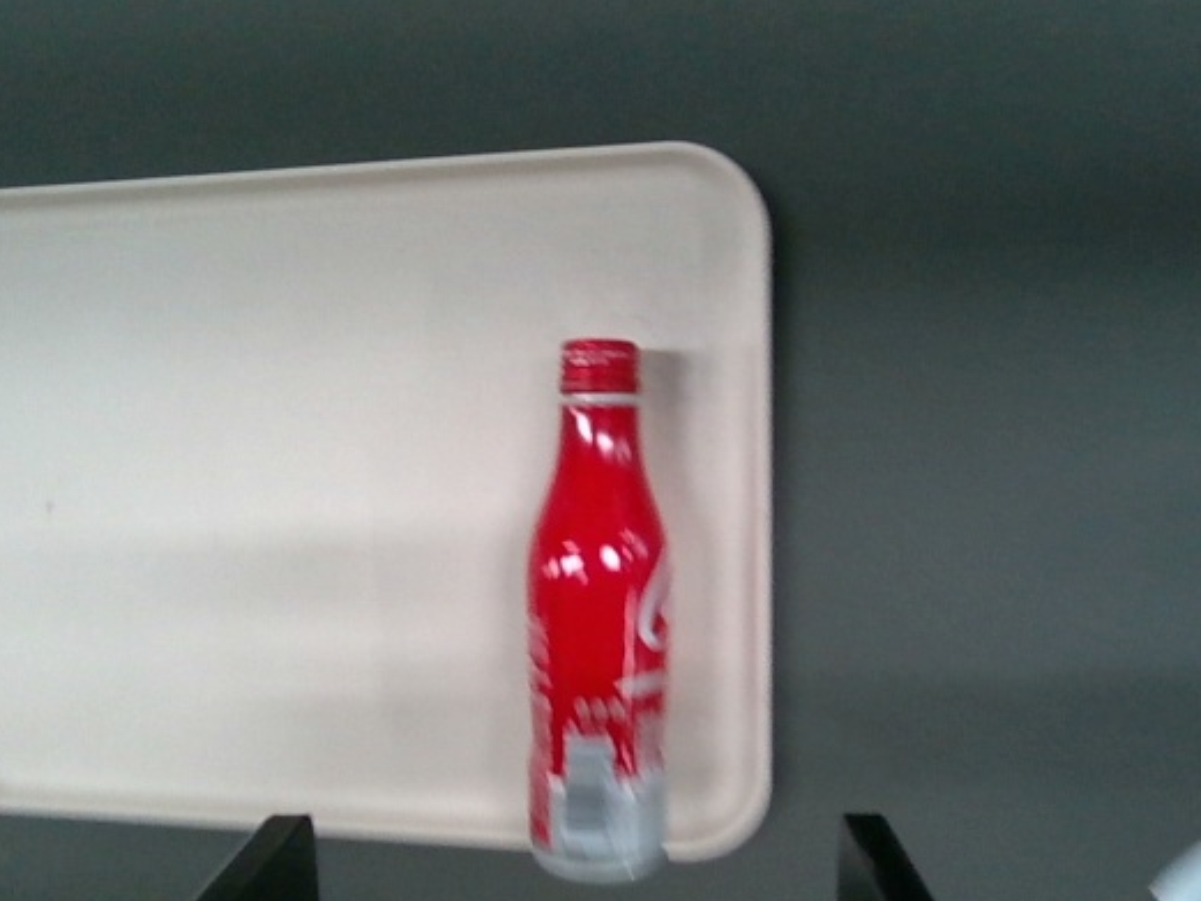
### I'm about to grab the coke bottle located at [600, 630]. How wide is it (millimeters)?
51 millimeters

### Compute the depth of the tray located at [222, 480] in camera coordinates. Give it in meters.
0.374 meters

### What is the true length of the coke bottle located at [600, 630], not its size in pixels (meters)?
0.202 meters

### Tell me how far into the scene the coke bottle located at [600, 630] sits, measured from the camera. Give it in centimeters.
32.1 centimeters

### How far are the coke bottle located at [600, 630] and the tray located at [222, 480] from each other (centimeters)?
17.9 centimeters

